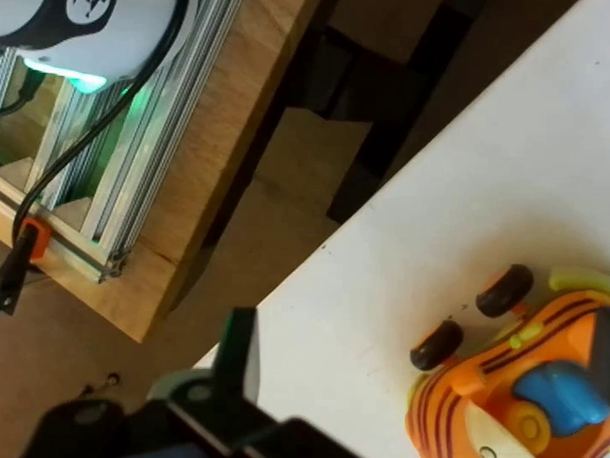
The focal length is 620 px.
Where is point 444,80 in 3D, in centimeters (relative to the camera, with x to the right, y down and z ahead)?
(25.1, -26.6, 112.4)

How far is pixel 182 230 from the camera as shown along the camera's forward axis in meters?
0.575

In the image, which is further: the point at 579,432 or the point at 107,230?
the point at 107,230

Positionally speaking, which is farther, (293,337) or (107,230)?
(107,230)

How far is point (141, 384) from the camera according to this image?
1.554 m

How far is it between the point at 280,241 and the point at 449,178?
1049 mm

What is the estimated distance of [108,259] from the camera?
1.880 ft

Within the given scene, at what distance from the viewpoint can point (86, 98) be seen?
1.788 ft

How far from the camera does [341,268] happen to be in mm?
321

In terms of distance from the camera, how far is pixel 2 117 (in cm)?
61.9

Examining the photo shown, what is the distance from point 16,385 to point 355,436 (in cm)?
161.9

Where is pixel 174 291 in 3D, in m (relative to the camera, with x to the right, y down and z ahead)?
(-0.128, 0.061, 0.608)

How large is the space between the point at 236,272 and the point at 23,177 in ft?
2.695

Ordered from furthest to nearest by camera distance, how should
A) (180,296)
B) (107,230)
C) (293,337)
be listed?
(180,296) → (107,230) → (293,337)

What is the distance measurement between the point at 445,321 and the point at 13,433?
69.26 inches

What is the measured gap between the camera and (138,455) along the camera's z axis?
0.357 feet

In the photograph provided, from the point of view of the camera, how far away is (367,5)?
115.6 centimetres

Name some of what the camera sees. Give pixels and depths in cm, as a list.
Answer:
- blue seat (561, 398): 24.9 cm
